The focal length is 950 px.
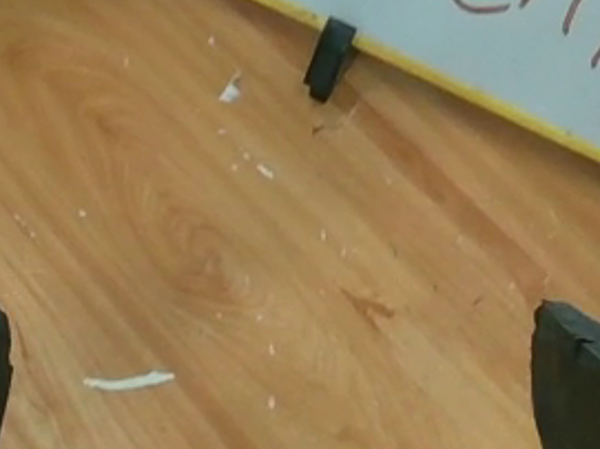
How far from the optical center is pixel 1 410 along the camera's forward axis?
0.143m

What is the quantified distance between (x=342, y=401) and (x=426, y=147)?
0.123 m

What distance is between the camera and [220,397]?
36.8 cm

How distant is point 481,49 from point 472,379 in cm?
13.6

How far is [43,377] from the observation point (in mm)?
362

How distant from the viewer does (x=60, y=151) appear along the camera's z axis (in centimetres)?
40.2

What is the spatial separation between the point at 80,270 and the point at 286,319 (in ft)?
0.277

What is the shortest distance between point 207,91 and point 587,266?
0.601ft

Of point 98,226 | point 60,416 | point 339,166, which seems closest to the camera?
point 60,416

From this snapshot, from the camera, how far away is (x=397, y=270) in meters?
0.399

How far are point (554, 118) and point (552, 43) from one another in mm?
32

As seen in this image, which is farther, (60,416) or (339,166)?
(339,166)

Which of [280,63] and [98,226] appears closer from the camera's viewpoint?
[98,226]

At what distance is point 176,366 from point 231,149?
9.8 centimetres

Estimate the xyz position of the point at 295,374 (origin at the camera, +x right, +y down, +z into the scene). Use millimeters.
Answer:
(-1, 59, 375)

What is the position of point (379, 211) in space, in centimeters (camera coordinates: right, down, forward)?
(3.4, -0.6, 40.9)

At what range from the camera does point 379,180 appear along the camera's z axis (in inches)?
16.35

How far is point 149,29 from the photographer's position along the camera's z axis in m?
0.432

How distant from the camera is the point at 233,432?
36.2cm

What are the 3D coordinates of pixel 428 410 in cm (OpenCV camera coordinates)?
(5.1, 7.3, 37.6)

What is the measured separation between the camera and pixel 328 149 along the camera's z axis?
0.418m

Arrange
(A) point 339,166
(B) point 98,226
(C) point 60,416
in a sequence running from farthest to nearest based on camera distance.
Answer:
(A) point 339,166 → (B) point 98,226 → (C) point 60,416
